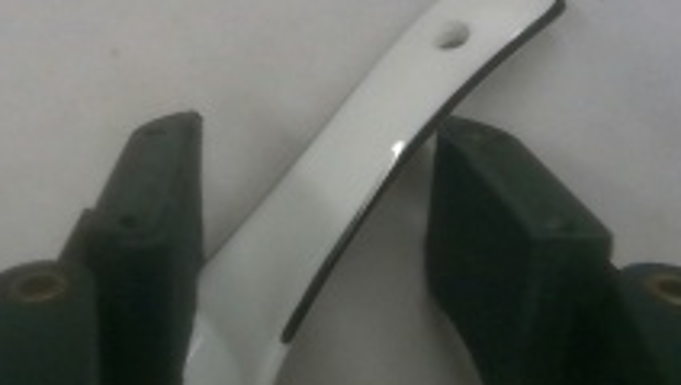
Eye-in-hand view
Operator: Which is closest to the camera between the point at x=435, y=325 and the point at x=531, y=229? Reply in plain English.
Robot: Pretty sure it's the point at x=531, y=229.
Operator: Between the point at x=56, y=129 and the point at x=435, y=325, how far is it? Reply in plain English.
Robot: Estimated: 0.070 m.
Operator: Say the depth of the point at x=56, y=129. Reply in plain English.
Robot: I'd say 0.115 m.
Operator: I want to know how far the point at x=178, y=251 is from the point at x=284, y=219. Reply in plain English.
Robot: 0.019 m or so.
